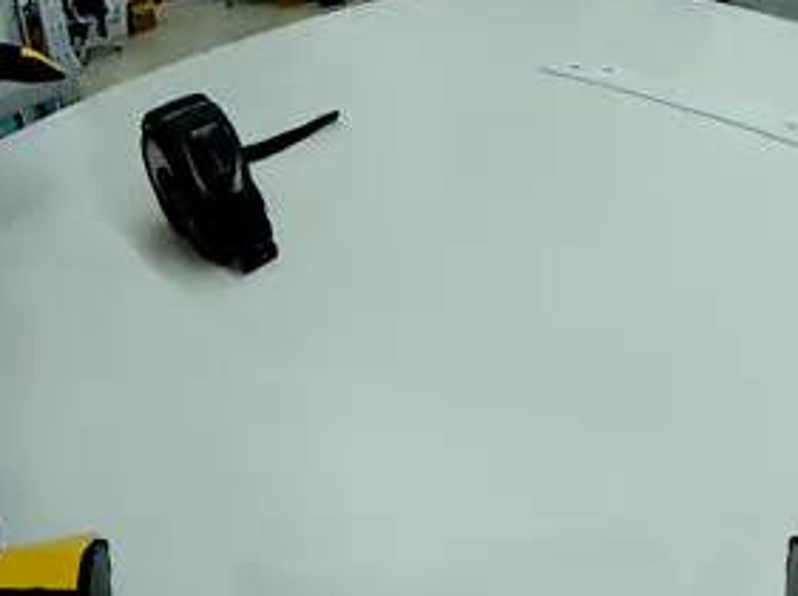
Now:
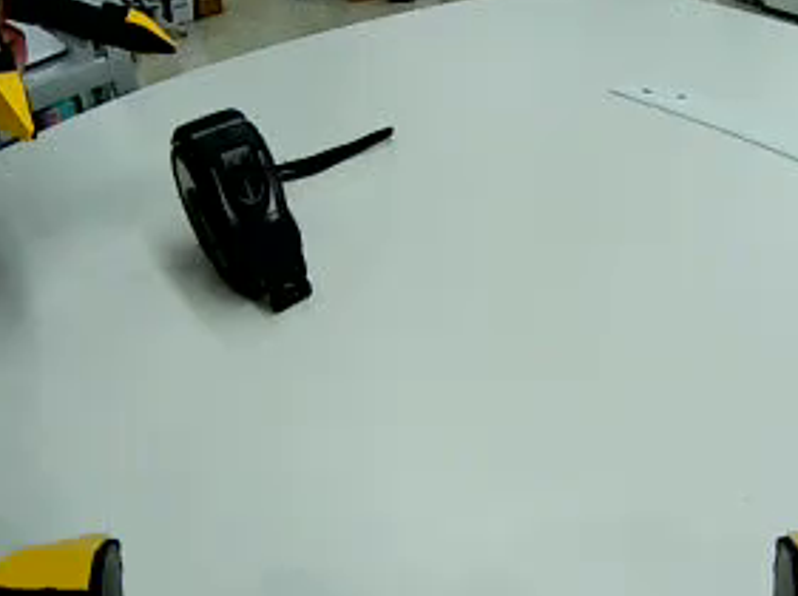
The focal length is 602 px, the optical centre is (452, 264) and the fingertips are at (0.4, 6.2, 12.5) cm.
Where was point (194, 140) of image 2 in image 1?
[164, 122]
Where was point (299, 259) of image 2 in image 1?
[266, 224]
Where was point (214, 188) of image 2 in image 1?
[185, 163]
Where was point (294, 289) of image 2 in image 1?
[263, 250]
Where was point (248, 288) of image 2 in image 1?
[218, 253]
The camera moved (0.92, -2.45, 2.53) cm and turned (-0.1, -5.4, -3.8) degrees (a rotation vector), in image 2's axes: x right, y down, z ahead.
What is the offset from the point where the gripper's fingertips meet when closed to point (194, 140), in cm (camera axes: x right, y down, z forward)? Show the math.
Same point in image 1: (164, 122)
Lens distortion: too large to triangulate
Depth by eye ≈ 28.1 cm
Right of the camera ≈ -13.1 cm
Down from the camera ≈ -6.3 cm
Offset = (right, down, depth) - fingertips = (-13.1, -6.3, 28.1) - (0.4, 6.2, 12.5) = (-13.5, -12.5, 15.6) cm
Between the fingers? no
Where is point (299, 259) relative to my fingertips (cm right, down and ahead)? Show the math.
Same point in image 1: (266, 224)
Lens distortion: small
With the camera's turn undone = (266, 224) rotated by (0.1, 5.4, 3.8) degrees = (329, 214)
Disparity in y = 214 - 259 = -45 px
Pixels from centre = 214 - 264 = -50 px
Depth = (focal length * move down - pixels from centre * move ahead) / disparity = (602 * (-2.45) - (-50) * 2.53) / (-45) = (-1474.9 - (-126.5)) / (-45) = -1348.4 / (-45) = 30.0 cm
Right of the camera ≈ -7.9 cm
Down from the camera ≈ -0.2 cm
Offset = (right, down, depth) - fingertips = (-7.9, -0.2, 30.0) - (0.4, 6.2, 12.5) = (-8.3, -6.4, 17.5) cm
Between the fingers? no
